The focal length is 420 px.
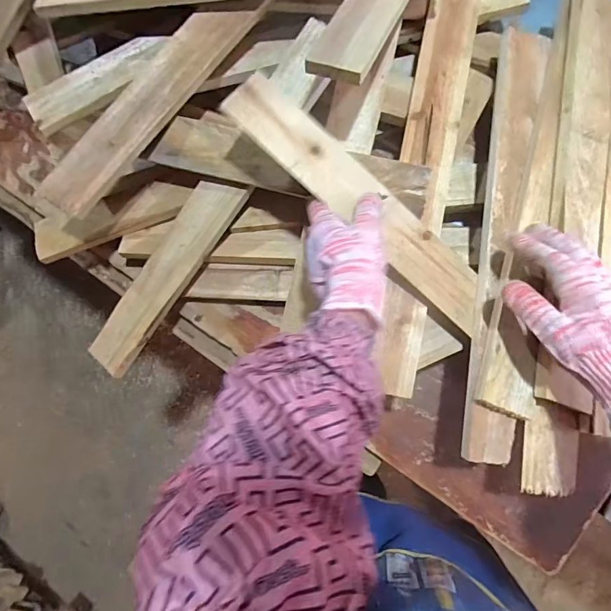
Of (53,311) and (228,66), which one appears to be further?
(53,311)

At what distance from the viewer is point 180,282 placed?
53.9 centimetres

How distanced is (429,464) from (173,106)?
532 mm

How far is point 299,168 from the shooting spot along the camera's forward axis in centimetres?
42.4

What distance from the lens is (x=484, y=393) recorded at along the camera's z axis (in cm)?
40.6

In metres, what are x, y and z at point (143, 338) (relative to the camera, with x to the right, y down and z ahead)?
(-0.210, 0.042, 0.549)

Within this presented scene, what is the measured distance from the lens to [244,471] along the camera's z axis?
26.6 centimetres

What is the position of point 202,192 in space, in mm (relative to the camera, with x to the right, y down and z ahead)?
(-127, -140, 524)

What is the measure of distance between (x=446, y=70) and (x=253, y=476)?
489 mm

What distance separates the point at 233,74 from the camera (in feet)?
1.769

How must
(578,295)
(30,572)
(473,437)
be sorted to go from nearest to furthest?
(578,295) < (473,437) < (30,572)

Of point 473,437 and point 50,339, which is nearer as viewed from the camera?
point 473,437

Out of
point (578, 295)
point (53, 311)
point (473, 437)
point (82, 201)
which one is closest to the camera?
point (578, 295)

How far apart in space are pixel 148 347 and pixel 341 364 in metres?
1.098

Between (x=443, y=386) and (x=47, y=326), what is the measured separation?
1.326m

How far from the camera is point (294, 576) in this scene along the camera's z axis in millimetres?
223

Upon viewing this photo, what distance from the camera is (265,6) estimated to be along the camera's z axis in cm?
50.3

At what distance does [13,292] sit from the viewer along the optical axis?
1441 millimetres

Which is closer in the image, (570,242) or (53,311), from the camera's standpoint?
(570,242)

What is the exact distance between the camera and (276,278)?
547 millimetres

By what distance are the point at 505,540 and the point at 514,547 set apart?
0.012m

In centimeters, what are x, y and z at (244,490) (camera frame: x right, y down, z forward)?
(-3.8, 11.5, 26.3)

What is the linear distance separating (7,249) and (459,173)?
1.592 metres
